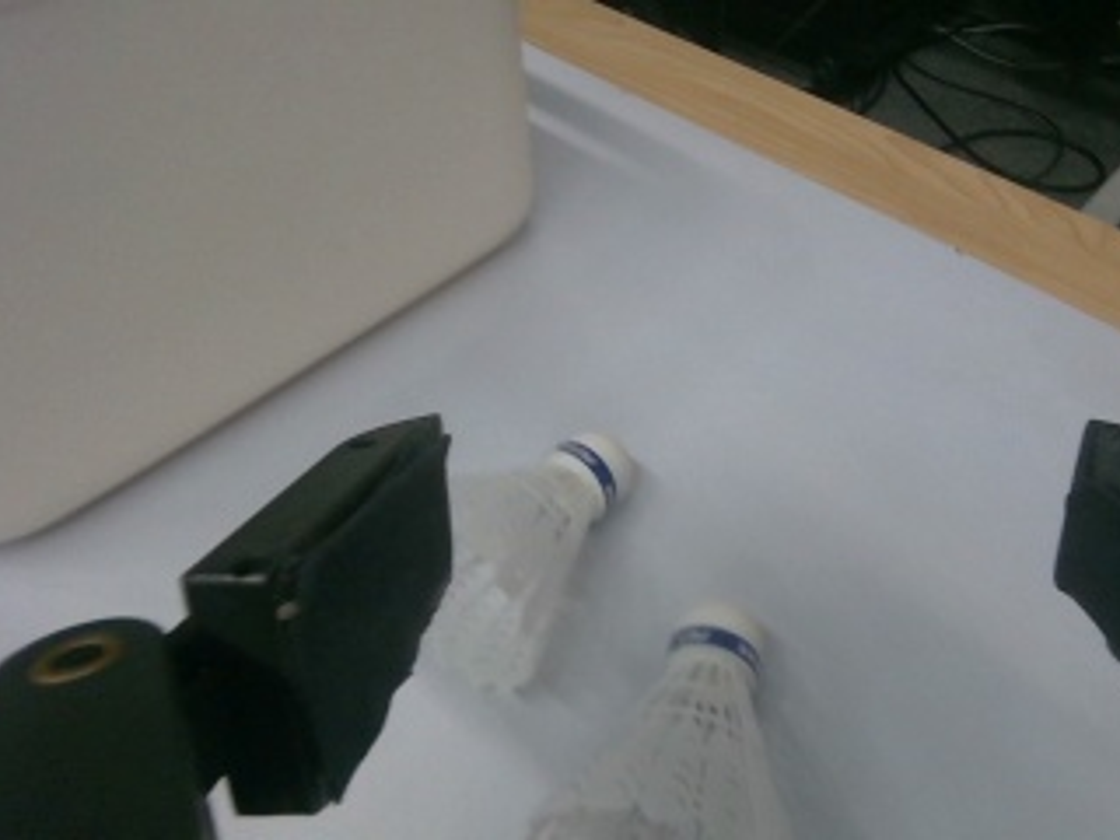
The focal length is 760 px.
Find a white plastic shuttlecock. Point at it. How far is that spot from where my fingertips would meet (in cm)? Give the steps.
Where the fingertips would meet: pixel (737, 463), depth ≈ 11.2 cm
White plastic shuttlecock: pixel (526, 512), depth ≈ 21.3 cm
Ahead = object depth - fingertip depth = 21.3 - 11.2 = 10.1 cm
Right of the fingertips ≈ -5.1 cm
Down from the fingertips ≈ 2.0 cm
Total distance = √(ahead² + right² + down²) = √(10.1² + (-5.1)² + 2.0²) = 11.5 cm
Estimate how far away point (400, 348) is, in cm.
29.3
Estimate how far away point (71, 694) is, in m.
0.055
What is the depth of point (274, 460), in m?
0.261
